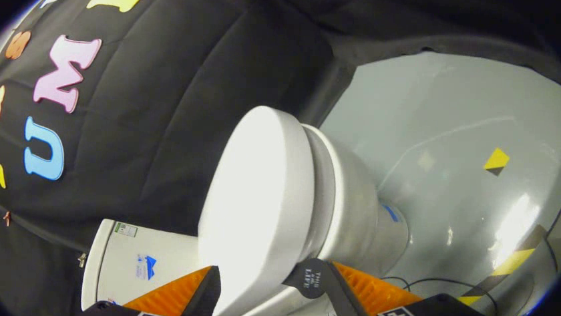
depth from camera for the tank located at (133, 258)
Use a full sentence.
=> Judging by eye, the tank located at (133, 258) is 38.6 cm from the camera.
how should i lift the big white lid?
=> gently, by its front edge
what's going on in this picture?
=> a gripper with orange fingers is near a white toilet with its lid down, on a shiny grey floor in front of a black cloth with colourful letters on it.
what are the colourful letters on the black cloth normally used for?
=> spelling out words or decorating
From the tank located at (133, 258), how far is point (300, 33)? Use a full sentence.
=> A straight line from the tank located at (133, 258) to point (300, 33) would be 109.4 cm long.
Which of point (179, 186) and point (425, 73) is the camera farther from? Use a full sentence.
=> Between point (179, 186) and point (425, 73), the more distant from the lens is point (179, 186).
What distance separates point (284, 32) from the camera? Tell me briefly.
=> The camera depth at point (284, 32) is 78.7 cm.
